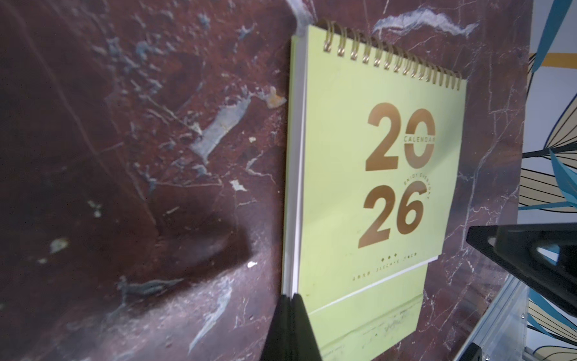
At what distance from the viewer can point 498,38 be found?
209 mm

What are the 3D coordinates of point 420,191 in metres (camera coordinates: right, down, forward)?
(0.099, 0.008, 0.163)

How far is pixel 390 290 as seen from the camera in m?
0.175

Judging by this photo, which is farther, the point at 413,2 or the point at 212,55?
the point at 413,2

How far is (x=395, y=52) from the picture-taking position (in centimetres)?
13.4

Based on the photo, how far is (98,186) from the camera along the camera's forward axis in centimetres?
7.9

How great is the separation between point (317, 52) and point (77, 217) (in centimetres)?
11.5

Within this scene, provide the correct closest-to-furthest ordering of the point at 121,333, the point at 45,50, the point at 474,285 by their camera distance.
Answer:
the point at 45,50 < the point at 121,333 < the point at 474,285

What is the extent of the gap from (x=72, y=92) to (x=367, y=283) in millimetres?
179

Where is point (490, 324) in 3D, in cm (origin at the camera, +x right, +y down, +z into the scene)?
(31.1, 20.7, 33.4)

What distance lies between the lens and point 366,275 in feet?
0.495

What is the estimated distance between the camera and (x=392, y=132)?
0.443 ft

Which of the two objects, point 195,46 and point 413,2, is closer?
point 195,46

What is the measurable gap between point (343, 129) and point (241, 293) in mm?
98

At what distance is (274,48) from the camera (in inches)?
4.02

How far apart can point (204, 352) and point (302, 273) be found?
0.061 meters

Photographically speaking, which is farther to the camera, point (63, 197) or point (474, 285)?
point (474, 285)

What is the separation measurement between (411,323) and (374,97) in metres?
0.205

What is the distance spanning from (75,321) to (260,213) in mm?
80

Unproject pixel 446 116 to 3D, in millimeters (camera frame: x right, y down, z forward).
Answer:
(121, -46, 166)

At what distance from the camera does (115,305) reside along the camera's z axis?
0.088 meters

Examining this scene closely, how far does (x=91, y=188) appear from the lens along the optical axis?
7.8 cm

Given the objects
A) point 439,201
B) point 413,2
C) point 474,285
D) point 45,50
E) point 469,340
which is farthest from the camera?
point 469,340
